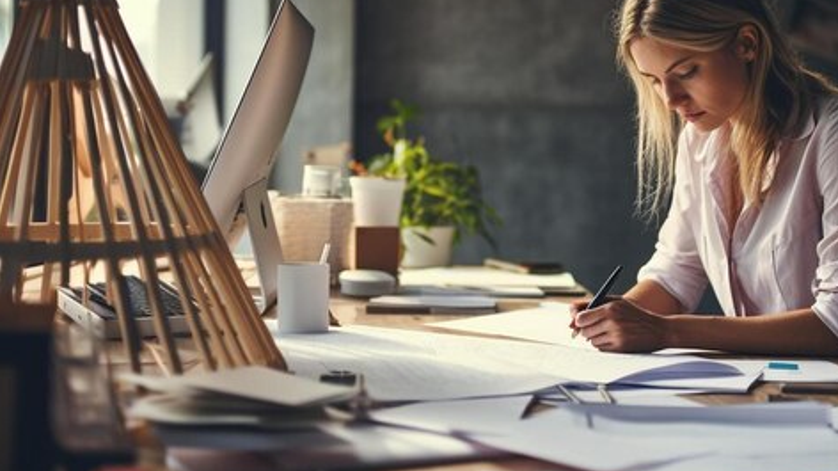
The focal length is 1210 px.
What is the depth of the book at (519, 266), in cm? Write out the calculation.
Edge pixels: (483, 263), (564, 269)
True span: about 20.1 cm
Span in pixels = sqrt((564 - 483)^2 + (269 - 263)^2) = 81 px
Distance = focal length * true span / span in pixels = 1210 * 20.1 / 81 = 300.3 cm
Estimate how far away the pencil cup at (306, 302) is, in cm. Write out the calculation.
Edge pixels: (303, 261), (303, 334)
True span: about 10.5 cm
Span in pixels = 334 - 261 = 73 px
Distance = focal length * true span / span in pixels = 1210 * 10.5 / 73 = 174.0 cm
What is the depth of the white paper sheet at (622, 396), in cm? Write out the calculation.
Edge pixels: (542, 396), (688, 397)
True span: about 16.0 cm
Span in pixels = sqrt((688 - 542)^2 + (397 - 396)^2) = 146 px
Distance = focal length * true span / span in pixels = 1210 * 16.0 / 146 = 132.6 cm
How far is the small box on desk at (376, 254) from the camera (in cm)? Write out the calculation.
Edge pixels: (393, 226), (393, 276)
True span: about 10.1 cm
Span in pixels = 276 - 226 = 50 px
Distance = focal length * true span / span in pixels = 1210 * 10.1 / 50 = 244.4 cm
